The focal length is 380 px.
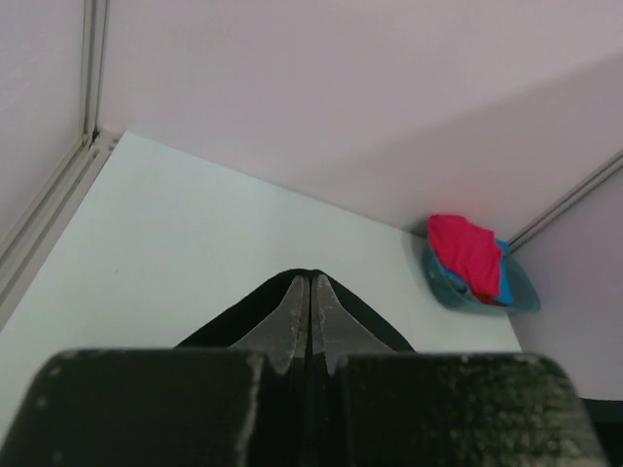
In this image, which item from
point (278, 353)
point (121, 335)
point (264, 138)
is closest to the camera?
point (278, 353)

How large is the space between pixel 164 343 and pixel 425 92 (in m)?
0.708

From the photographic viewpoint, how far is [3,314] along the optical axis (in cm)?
53.2

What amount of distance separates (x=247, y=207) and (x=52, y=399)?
867 millimetres

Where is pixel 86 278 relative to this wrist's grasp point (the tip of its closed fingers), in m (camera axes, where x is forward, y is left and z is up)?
(0.461, 0.368, -0.050)

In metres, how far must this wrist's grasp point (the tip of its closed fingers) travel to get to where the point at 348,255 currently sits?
0.798

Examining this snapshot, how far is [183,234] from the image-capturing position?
2.472 ft

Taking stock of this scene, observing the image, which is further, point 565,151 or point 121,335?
point 565,151

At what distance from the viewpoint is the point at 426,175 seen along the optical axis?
3.207 ft

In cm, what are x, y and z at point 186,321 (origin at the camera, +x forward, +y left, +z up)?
(64.2, 21.7, -14.4)

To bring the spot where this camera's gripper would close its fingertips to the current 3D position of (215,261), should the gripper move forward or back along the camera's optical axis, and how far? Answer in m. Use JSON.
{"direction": "forward", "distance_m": 0.599}

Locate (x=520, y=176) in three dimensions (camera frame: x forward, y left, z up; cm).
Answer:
(98.5, -53.6, 15.7)

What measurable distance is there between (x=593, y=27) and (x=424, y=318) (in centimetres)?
68.5

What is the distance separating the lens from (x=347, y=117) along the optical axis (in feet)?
2.789

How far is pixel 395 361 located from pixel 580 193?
1.214 meters

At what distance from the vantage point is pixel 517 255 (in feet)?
3.826

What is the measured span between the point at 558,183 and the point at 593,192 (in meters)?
0.092

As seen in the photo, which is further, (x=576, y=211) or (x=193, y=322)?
(x=576, y=211)

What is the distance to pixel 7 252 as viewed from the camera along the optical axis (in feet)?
1.968

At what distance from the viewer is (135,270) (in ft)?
2.160

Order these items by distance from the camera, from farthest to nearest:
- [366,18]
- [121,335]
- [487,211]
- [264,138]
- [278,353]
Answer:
[487,211] → [264,138] → [366,18] → [121,335] → [278,353]

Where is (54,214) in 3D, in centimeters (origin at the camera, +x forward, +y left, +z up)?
(68.0, 47.1, 4.0)

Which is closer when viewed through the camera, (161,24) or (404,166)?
(161,24)

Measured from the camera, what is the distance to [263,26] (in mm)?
709

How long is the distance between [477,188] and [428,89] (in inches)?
13.22

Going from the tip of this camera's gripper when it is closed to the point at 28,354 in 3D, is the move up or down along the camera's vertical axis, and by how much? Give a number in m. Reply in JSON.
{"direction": "down", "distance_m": 0.143}

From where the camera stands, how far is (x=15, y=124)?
1.805ft
